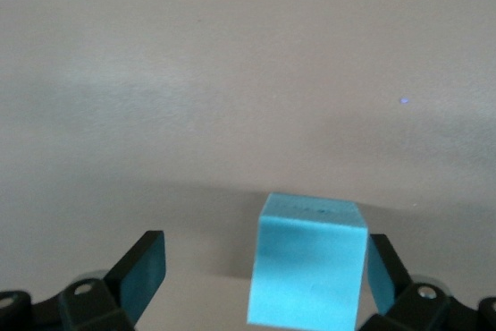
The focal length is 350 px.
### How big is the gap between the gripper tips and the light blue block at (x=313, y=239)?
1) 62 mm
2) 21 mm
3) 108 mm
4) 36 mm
4) 36 mm

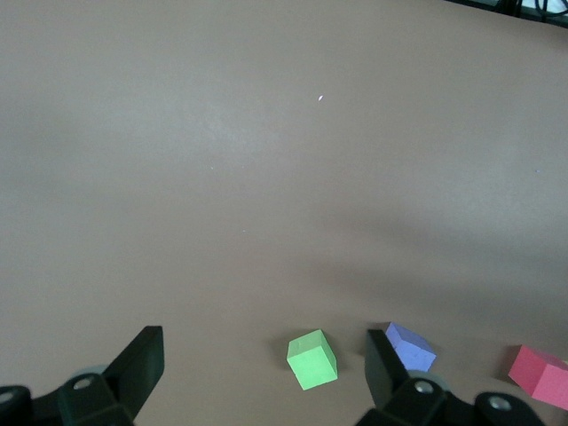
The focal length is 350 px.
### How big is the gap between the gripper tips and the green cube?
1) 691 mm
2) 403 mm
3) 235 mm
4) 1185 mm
2) 403 mm

